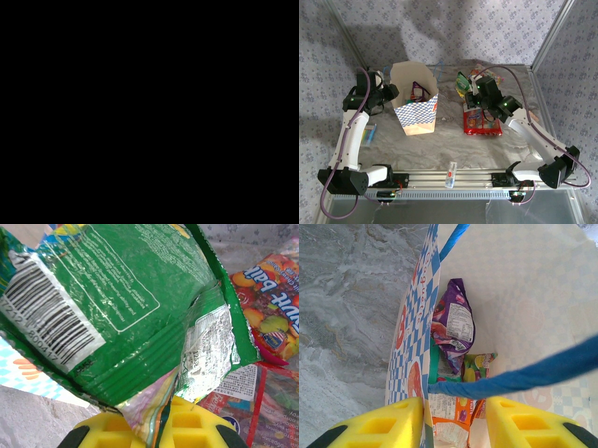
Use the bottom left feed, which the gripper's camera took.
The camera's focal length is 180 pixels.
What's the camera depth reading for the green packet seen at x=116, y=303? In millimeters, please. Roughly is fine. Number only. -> 60
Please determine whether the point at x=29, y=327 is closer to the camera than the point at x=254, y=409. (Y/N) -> Y.
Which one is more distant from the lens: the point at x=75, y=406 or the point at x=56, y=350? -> point at x=75, y=406
